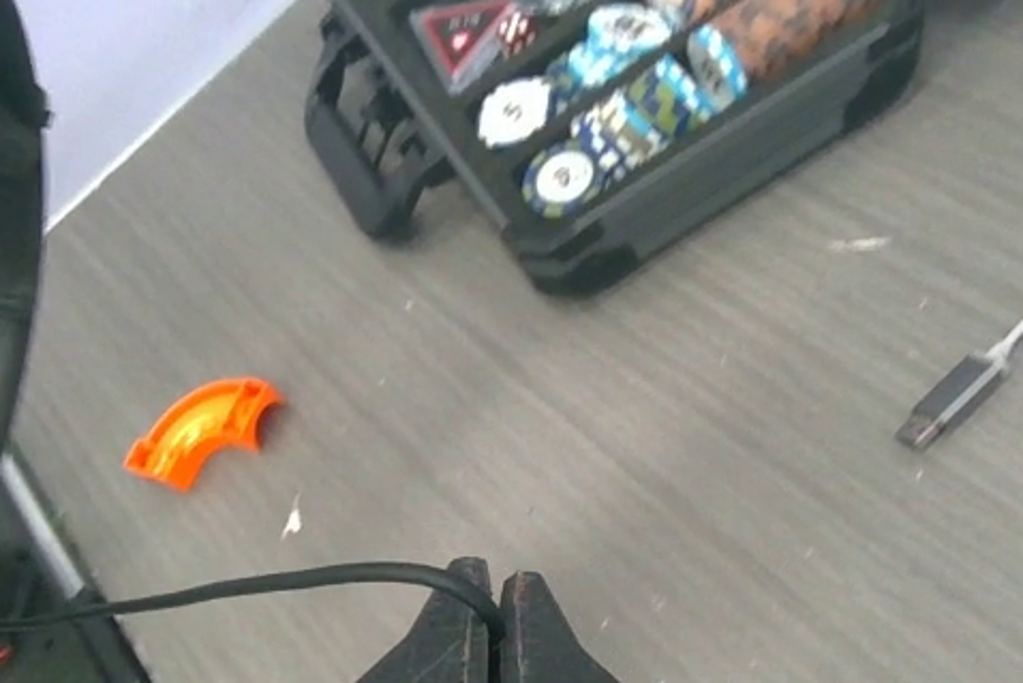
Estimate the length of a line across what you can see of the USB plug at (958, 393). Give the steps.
Real size ≈ 5.0 cm
Edges: (908, 444), (999, 354)
Size in the image = √((999 - 908)² + (444 - 354)²) = 128 px
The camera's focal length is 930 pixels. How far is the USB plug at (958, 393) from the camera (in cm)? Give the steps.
Distance = focal length × real size / size in the image = 930 × 5.0 / 128 = 36.3 cm
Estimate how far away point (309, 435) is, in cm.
47.2
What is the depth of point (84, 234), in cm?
60.2
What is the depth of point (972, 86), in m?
0.423
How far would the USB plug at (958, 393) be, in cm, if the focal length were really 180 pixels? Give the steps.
Distance = focal length × real size / size in the image = 180 × 5.0 / 128 = 7.0 cm
